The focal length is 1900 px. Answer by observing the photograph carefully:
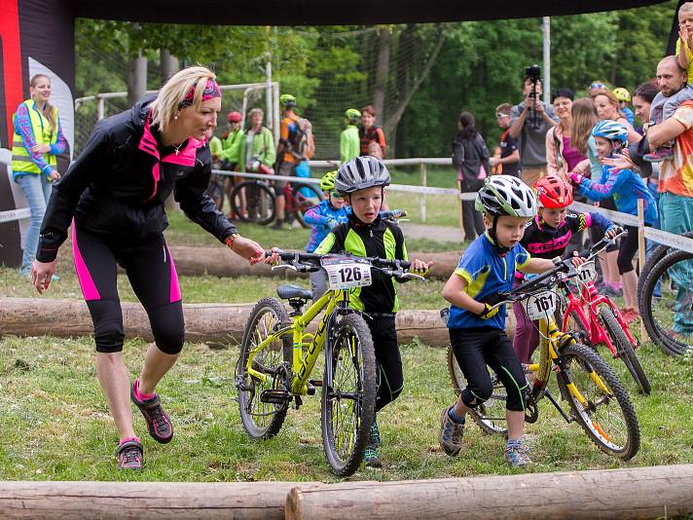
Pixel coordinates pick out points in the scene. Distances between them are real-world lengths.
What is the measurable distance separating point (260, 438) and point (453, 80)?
186 feet

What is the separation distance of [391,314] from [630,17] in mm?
60835

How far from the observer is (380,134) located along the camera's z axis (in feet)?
107

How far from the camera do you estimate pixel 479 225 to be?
28434mm

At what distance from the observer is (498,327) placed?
9968mm

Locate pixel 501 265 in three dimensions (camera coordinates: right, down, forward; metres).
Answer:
(0.81, 0.03, 9.87)

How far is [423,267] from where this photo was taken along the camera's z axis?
962 cm

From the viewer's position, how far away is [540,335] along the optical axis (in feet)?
34.3

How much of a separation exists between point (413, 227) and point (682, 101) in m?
18.7

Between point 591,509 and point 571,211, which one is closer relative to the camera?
point 591,509

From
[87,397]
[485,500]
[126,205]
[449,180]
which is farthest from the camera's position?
[449,180]

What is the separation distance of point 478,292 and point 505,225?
0.41 m

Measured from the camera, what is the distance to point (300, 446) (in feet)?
35.3

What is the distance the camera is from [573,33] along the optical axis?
64302 mm

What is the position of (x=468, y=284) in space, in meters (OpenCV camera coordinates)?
(0.62, 0.13, 9.72)

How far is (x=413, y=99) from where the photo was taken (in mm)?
65701

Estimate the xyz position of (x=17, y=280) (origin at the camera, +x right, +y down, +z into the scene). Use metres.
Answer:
(-3.62, 0.23, 20.93)

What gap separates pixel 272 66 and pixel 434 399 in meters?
31.8

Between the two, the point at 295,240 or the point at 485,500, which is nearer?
the point at 485,500

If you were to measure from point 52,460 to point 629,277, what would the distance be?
7.38m

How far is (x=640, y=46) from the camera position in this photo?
68.6m

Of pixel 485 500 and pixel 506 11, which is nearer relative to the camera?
pixel 485 500

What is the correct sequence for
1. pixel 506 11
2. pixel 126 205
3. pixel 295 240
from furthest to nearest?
pixel 295 240 > pixel 506 11 > pixel 126 205
